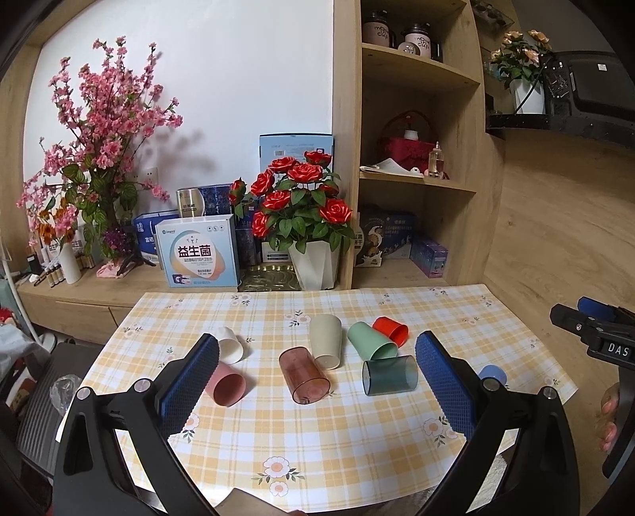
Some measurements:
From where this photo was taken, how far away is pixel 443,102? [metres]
0.716 meters.
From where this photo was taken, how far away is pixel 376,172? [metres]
0.600 meters.
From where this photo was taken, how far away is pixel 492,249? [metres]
0.739 meters.
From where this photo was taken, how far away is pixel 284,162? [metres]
0.606 meters.
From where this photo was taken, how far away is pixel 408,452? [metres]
0.289 meters.
